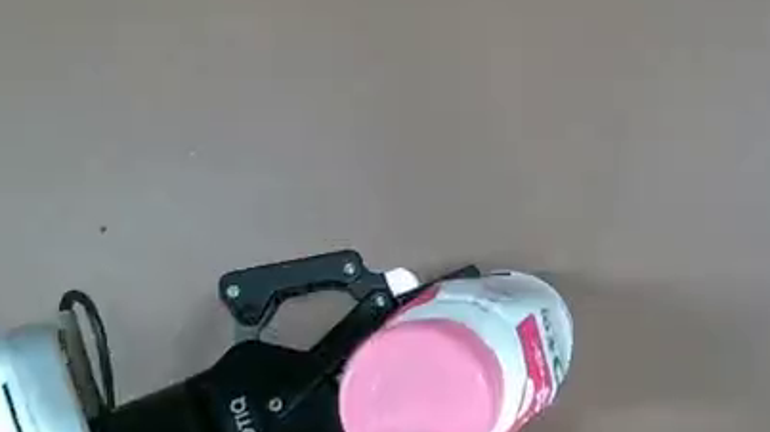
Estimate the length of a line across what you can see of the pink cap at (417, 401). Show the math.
Actual size ~ 4.0 cm
Opposite edges: (341, 401), (501, 401)
Apparent size = 501 - 341 = 160 px
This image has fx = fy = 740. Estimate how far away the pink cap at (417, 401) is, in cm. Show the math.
Distance from the camera = focal length * actual size / apparent size = 740 * 4.0 / 160 = 18.5 cm
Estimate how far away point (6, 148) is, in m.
0.43
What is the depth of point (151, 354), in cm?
41.1
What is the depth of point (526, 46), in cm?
39.5
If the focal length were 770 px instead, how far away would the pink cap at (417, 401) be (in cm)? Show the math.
Distance from the camera = focal length * actual size / apparent size = 770 * 4.0 / 160 = 19.2 cm
